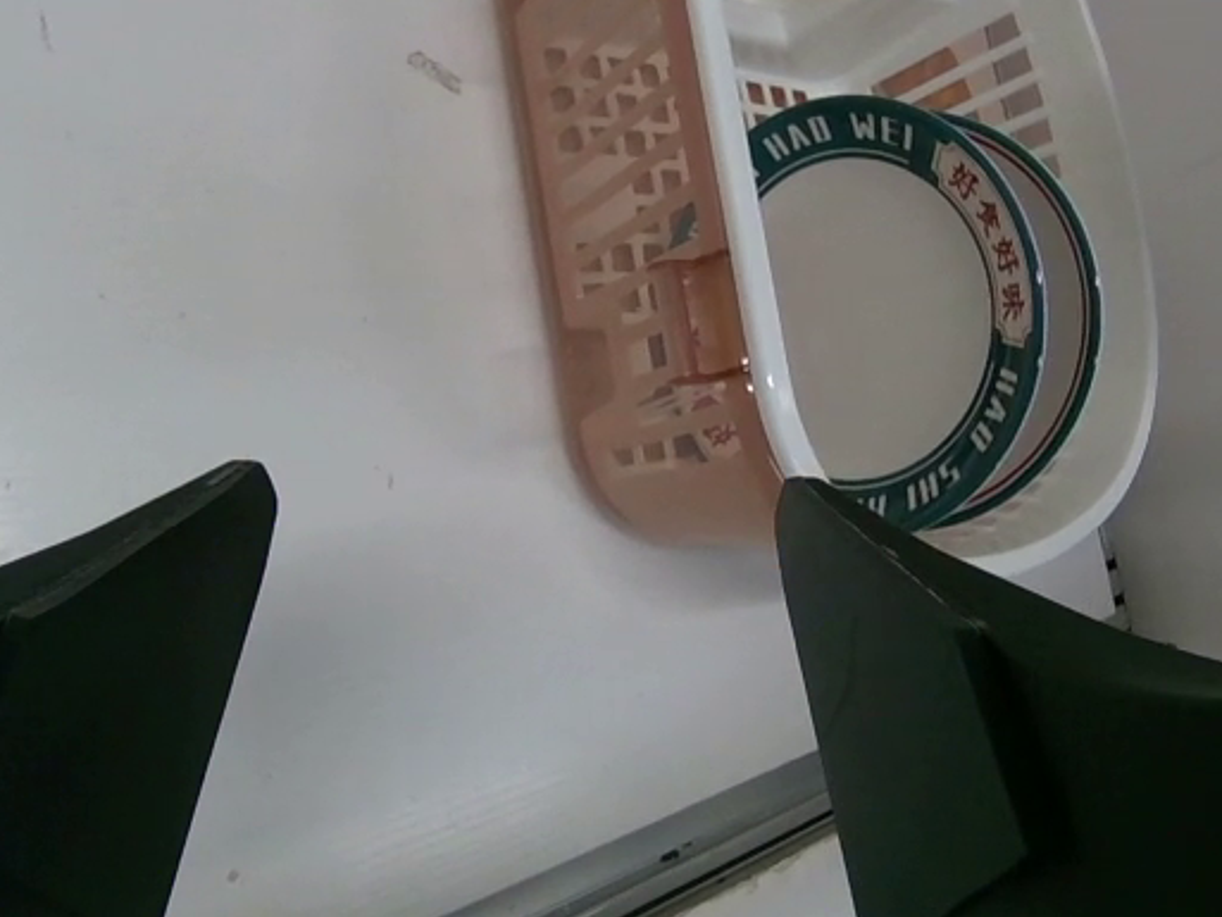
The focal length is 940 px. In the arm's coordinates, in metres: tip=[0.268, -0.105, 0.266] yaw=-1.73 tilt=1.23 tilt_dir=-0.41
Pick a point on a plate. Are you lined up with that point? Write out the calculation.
Plate: pixel (915, 344)
Going straight down, the gripper lands at: (161, 573)
Offset right in the picture ~ 0.257 m
Offset up in the picture ~ 0.098 m
Picture right, in the arm's axes = (cos(yaw), sin(yaw)) = (cos(-1.73), sin(-1.73)) = (-0.159, -0.987)
Picture up, in the arm's axes = (-sin(yaw), cos(yaw)) = (0.987, -0.159)
Move = offset right * picture right + offset up * picture up = 0.257 * (-0.159, -0.987) + 0.098 * (0.987, -0.159) = (0.056, -0.269) m
New position = tip + move = (0.268, -0.105) + (0.056, -0.269) = (0.324, -0.374) m
Distance to move = sqrt(0.056**2 + (-0.269)**2) = 0.275 m
Lined up (within 0.02 m)? 0.275 >= 0.02, so no
